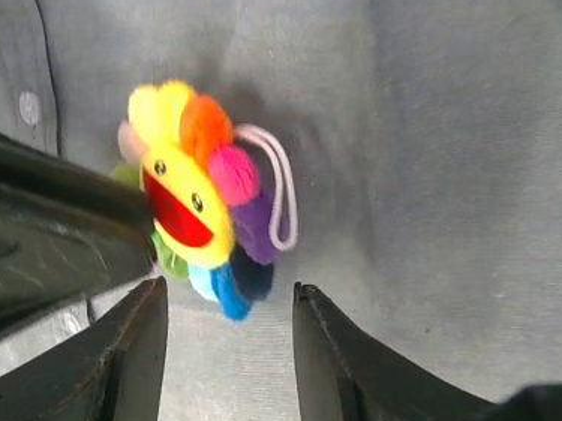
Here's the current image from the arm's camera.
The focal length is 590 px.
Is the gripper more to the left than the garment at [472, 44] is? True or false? true
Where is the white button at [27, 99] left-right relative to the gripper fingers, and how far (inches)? 2.9 inches to the left
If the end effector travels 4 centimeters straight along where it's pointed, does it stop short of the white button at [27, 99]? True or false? true
